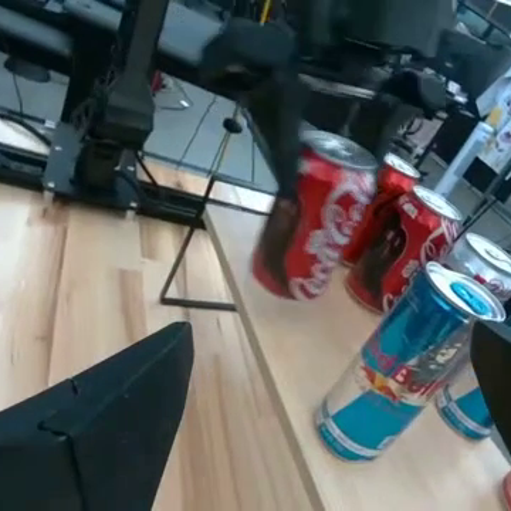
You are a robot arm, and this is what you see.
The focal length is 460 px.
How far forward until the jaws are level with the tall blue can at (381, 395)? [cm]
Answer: Something like 13.1 cm.
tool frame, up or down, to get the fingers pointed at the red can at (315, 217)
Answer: Shift down.
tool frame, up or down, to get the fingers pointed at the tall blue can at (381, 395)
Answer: Go down.
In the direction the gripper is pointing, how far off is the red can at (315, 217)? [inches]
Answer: Approximately 8.3 in.
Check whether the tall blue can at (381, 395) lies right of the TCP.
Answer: Yes.
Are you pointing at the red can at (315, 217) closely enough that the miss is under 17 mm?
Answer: No.
